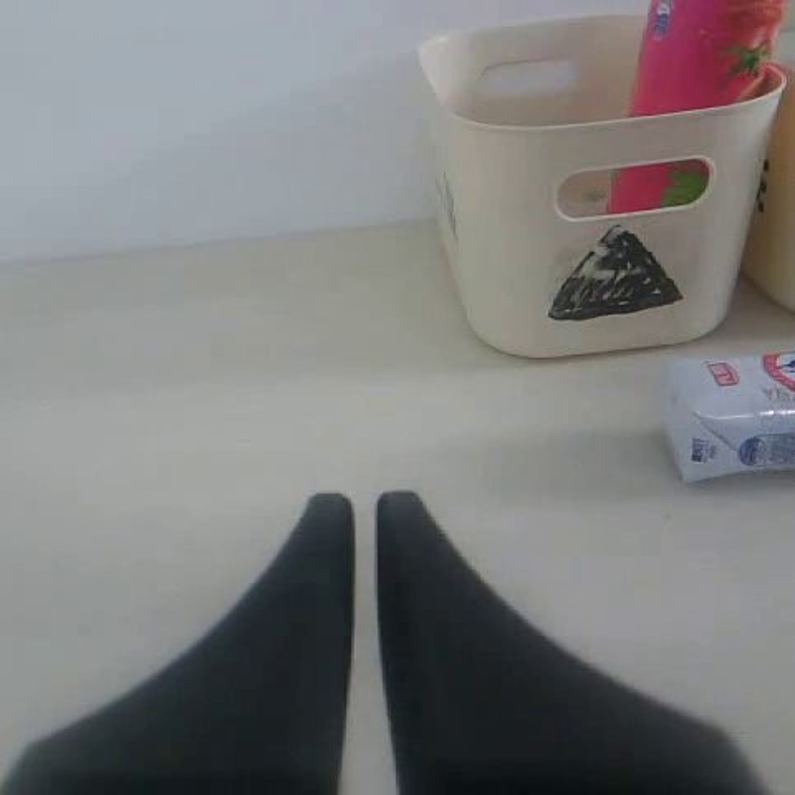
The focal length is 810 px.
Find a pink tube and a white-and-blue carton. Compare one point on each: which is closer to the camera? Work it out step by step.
Pink tube: pixel (693, 68), depth: about 41.4 cm
White-and-blue carton: pixel (784, 409), depth: about 35.2 cm
Depths: 35.2 < 41.4
Closer: white-and-blue carton
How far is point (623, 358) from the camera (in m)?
0.48
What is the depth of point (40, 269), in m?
0.69
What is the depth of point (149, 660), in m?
0.34
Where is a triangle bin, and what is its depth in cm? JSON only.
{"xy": [502, 249], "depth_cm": 44.4}
